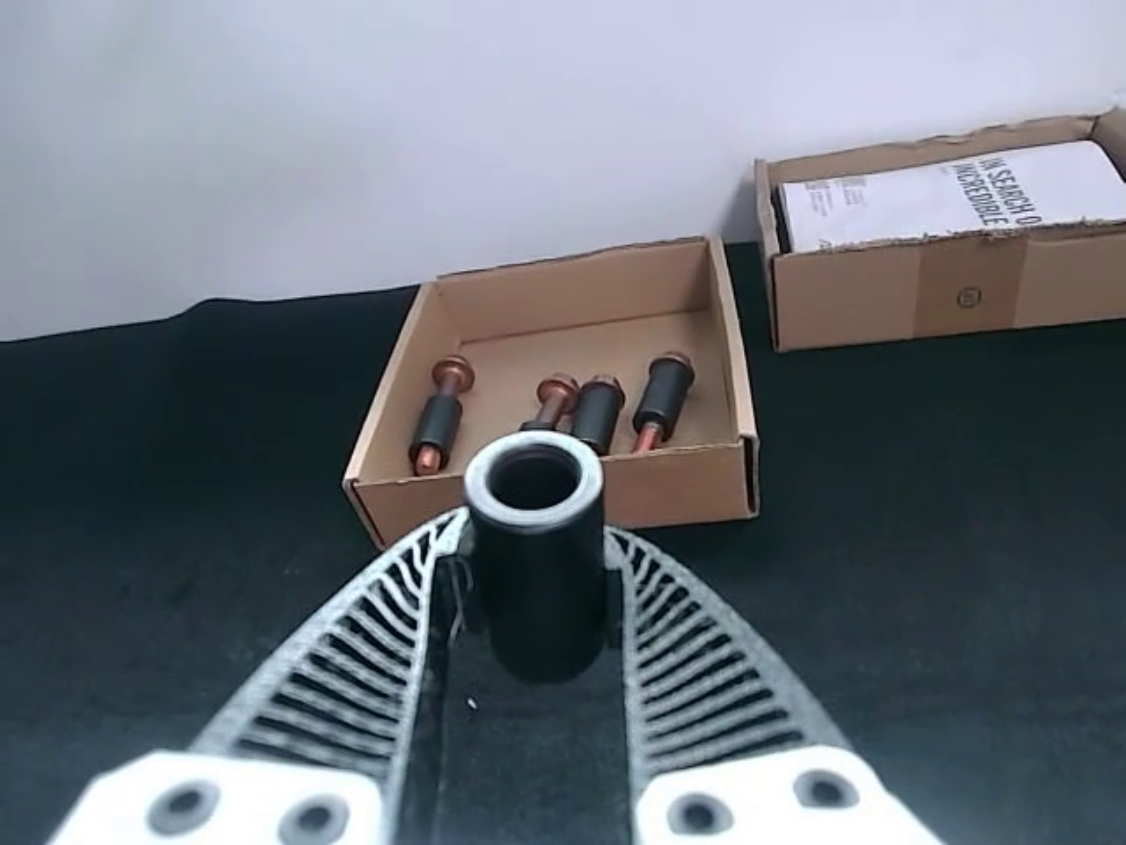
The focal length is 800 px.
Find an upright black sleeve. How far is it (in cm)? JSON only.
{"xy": [537, 590], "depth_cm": 11.7}
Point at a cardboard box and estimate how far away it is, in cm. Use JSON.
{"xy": [683, 490], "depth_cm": 29.3}
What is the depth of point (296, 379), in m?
0.448
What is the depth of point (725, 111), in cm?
42.3
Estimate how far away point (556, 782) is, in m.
0.244
